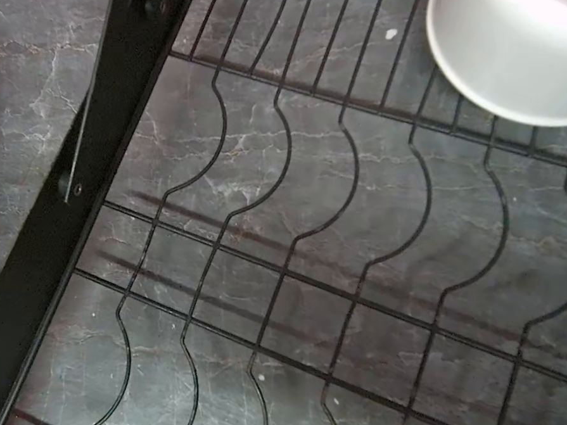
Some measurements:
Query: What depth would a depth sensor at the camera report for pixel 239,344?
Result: 22 cm
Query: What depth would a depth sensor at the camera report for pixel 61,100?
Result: 26 cm
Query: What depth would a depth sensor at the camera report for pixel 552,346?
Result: 23 cm
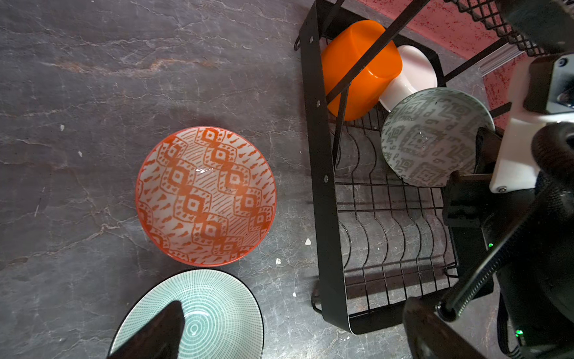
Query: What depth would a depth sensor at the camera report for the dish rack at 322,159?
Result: 28 cm
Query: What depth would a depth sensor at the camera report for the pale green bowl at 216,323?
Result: 22 cm
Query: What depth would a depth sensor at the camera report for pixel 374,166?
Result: 38 cm
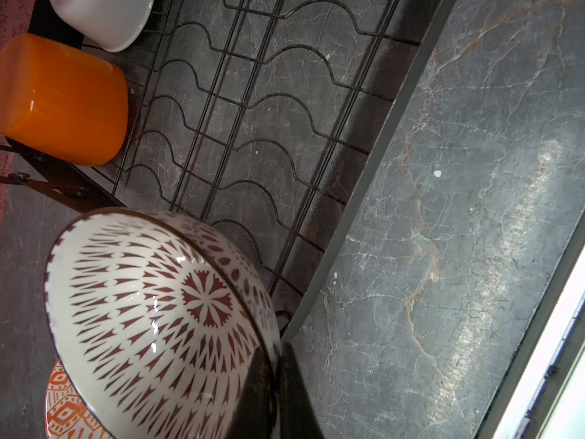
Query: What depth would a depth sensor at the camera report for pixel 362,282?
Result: 20 cm
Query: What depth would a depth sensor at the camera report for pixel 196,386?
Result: 13 cm
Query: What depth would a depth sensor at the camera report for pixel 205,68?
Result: 25 cm
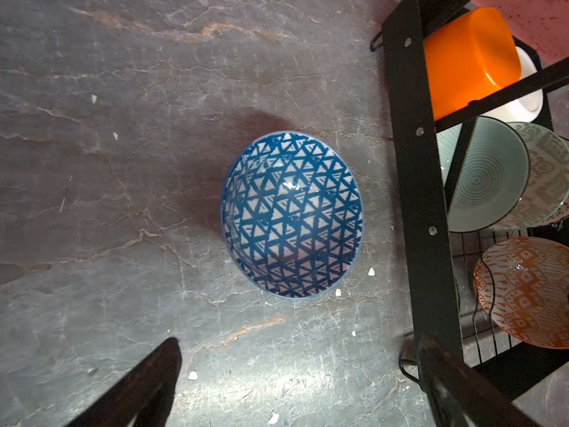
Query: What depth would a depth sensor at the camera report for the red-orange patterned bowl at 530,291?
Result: 30 cm
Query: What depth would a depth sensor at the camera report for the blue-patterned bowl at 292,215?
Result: 23 cm
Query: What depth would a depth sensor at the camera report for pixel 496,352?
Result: 32 cm
